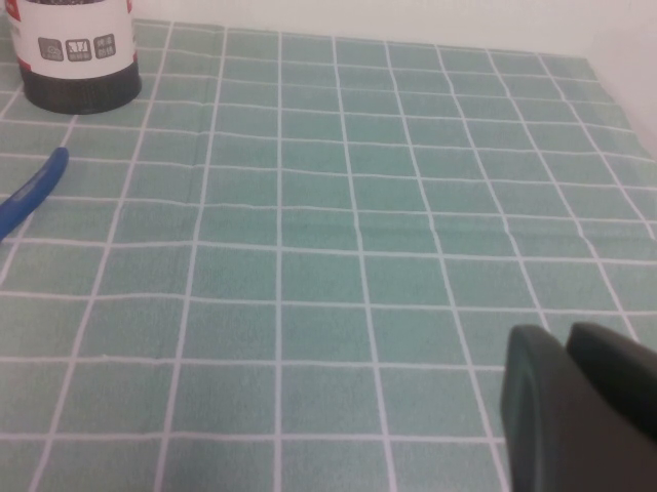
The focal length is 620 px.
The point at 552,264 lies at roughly 361 mm from the camera.
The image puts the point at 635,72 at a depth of 586 mm.
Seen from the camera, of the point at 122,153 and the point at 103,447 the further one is the point at 122,153.
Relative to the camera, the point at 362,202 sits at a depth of 386 mm.
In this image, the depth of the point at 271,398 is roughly 273 mm.
